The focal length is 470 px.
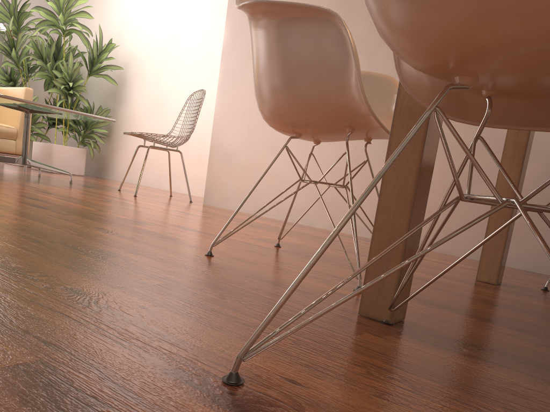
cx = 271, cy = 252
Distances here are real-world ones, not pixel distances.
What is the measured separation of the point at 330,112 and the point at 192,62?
388 centimetres

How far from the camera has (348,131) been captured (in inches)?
54.2

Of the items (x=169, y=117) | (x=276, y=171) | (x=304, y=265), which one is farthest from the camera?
(x=169, y=117)

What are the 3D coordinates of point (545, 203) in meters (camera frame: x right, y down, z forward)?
(1.33, -0.23, 2.29)

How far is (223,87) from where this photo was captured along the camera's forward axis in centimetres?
354

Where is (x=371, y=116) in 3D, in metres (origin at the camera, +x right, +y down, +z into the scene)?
(0.26, -0.35, 1.23)

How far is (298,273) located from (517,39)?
992 millimetres

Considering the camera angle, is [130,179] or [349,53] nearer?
[349,53]

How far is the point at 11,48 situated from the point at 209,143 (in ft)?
8.70

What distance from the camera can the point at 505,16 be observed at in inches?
17.0

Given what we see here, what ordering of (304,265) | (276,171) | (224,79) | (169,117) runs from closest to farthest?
(304,265)
(276,171)
(224,79)
(169,117)

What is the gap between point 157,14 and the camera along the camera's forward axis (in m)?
5.05

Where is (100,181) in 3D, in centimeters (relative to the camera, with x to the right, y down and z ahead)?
(-178, -74, 492)

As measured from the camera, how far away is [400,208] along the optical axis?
3.11 ft

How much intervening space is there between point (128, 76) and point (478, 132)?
5355mm

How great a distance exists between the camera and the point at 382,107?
1.69m

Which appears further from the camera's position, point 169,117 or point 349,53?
point 169,117

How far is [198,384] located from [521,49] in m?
0.50

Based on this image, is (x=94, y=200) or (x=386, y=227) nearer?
(x=386, y=227)

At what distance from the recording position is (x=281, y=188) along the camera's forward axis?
128 inches

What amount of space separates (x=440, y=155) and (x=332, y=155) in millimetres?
684

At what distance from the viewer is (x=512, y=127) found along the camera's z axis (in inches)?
33.4

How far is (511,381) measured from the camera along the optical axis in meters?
0.74
